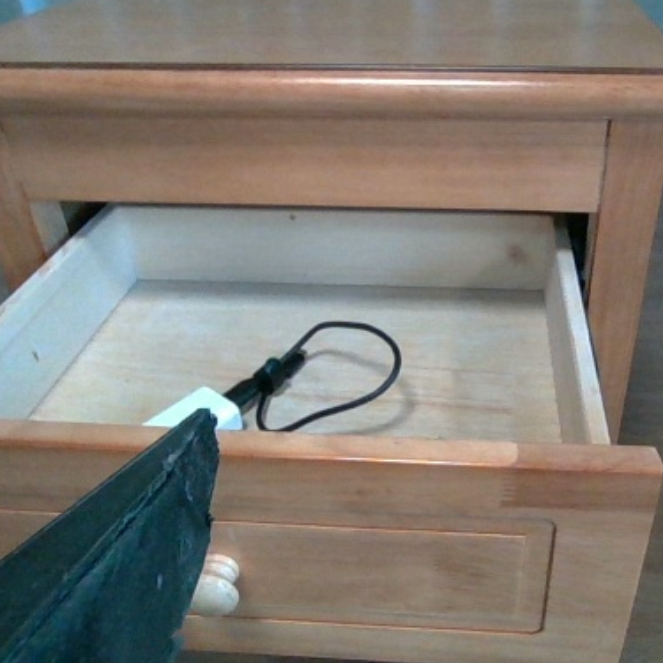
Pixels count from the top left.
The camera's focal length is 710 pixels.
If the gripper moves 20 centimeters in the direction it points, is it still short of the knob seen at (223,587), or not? Nope.
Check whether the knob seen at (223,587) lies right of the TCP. Nope.
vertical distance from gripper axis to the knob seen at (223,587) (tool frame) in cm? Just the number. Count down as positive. 19.5
